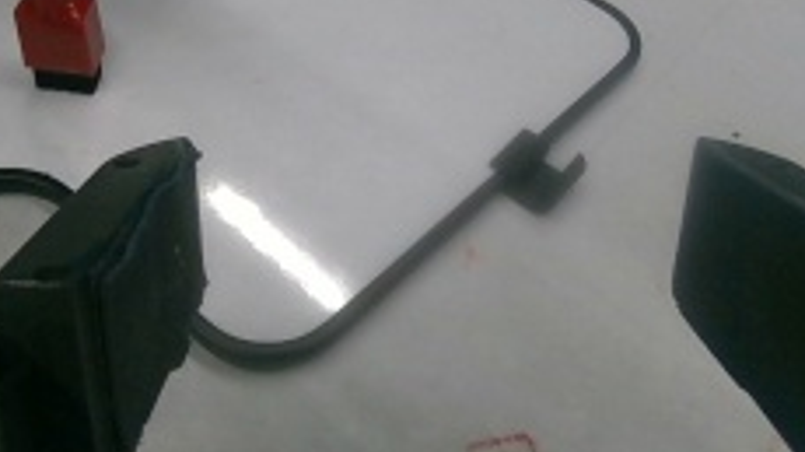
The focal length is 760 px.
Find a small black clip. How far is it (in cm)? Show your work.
Pixel: (537, 183)
Opposite edges: (511, 142), (563, 194)
Span in the image = √((563 − 511)² + (194 − 142)²) = 74 px
Actual span ≈ 1.8 cm
Distance = focal length × actual span ÷ span in the image = 760 × 1.8 ÷ 74 = 18.5 cm
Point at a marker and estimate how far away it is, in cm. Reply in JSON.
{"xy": [57, 26], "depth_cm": 17.5}
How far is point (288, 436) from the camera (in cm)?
14.4
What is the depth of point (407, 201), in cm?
18.0
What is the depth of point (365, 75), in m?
0.21
